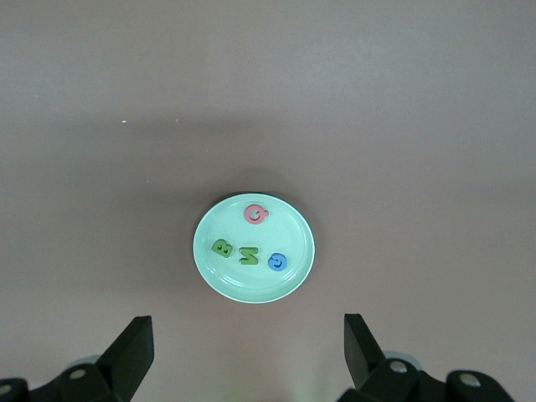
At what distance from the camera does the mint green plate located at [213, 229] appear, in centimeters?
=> 54.0
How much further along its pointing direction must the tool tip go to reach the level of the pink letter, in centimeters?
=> 36.9
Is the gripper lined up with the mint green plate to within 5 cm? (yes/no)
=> No
